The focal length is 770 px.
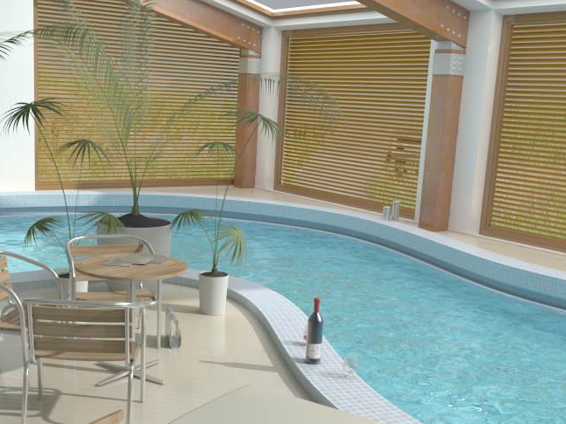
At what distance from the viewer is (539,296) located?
8.47 metres

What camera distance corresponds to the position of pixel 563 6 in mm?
9865

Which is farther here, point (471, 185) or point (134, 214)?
point (471, 185)

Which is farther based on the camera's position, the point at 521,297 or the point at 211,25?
the point at 211,25

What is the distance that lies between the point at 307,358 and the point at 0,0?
9588mm

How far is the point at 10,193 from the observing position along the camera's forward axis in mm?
12180

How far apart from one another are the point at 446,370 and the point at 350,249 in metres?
4.82

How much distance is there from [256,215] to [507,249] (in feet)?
14.3

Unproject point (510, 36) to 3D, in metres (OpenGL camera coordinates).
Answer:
(3.05, 2.35, -10.72)

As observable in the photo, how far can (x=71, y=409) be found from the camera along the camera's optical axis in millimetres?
4260

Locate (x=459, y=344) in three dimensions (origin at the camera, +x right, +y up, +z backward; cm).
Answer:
(154, -116, -679)

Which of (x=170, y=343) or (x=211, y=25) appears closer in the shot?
(x=170, y=343)

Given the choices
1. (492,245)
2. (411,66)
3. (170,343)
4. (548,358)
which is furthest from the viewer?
(411,66)

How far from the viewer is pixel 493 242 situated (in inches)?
415

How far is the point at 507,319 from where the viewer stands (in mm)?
7687

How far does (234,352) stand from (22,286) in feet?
7.83

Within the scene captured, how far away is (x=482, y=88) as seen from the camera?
10783 mm

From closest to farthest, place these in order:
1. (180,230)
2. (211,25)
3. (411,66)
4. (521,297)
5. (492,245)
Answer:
(521,297)
(492,245)
(180,230)
(411,66)
(211,25)

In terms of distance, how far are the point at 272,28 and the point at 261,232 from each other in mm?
4648

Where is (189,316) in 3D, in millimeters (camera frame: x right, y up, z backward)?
(-757, -849, -6237)

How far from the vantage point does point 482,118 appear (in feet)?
35.6

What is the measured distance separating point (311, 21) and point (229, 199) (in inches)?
137

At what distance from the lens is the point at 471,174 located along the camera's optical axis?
10985 mm
